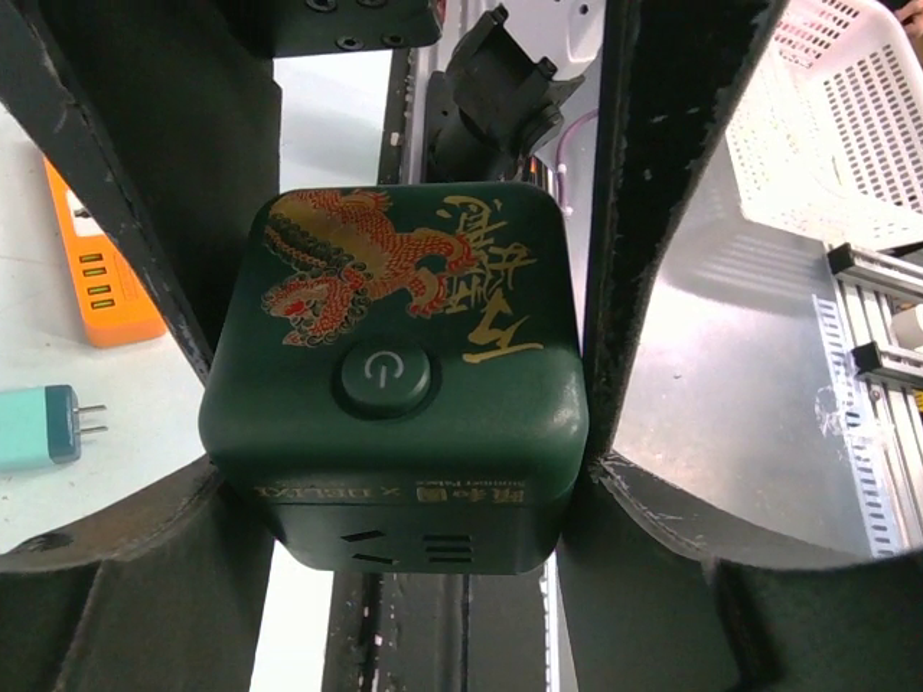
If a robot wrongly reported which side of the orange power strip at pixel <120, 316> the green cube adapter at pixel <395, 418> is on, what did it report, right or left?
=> Left.
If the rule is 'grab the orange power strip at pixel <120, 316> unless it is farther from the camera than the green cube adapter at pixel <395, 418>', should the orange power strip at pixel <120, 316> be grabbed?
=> No.
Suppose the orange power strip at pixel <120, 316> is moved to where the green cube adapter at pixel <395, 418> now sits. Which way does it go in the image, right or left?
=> Right.
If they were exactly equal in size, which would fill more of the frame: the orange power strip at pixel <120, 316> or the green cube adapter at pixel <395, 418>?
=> The green cube adapter.
